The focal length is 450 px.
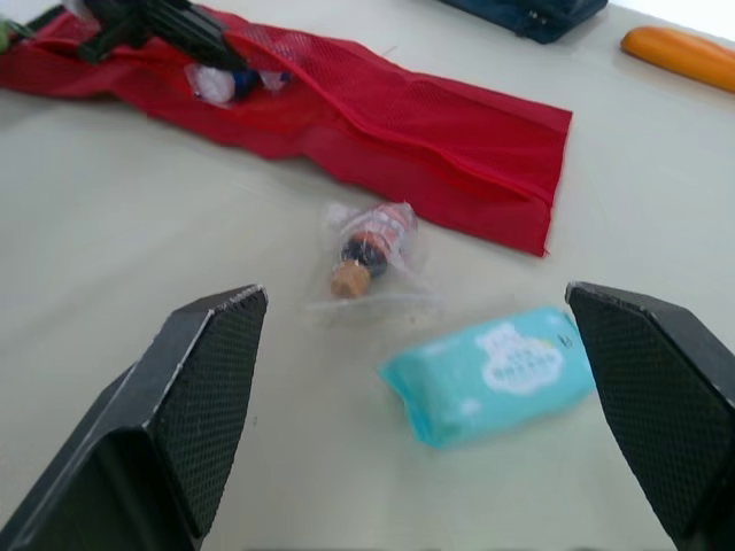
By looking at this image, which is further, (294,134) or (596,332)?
(294,134)

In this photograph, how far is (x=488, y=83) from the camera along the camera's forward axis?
16.11 inches

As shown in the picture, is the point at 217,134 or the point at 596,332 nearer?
the point at 596,332

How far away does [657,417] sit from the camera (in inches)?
2.75

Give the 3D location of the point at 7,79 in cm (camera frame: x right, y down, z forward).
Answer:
(-27.2, -14.8, 33.2)

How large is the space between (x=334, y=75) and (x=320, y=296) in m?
0.212

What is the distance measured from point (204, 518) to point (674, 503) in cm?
7.1

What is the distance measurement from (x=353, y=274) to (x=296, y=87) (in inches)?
7.07

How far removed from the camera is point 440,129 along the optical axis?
336mm

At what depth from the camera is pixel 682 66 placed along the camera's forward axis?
0.459 meters

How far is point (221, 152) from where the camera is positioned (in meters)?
0.313

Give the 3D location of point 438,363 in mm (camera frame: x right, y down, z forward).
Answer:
(31, 39, 200)

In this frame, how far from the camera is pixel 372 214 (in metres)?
0.265

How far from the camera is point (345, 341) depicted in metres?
0.225

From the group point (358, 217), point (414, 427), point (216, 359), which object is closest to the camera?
point (216, 359)

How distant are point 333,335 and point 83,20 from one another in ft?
0.956

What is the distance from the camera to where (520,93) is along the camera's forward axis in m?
0.403

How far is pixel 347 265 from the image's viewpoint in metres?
0.246

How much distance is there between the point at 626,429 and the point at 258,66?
1.094 ft

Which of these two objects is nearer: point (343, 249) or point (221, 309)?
point (221, 309)

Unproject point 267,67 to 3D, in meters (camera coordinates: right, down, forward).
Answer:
(-0.075, -0.154, 0.327)

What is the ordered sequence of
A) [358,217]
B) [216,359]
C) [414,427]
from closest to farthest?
[216,359]
[414,427]
[358,217]

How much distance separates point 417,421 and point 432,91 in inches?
10.96
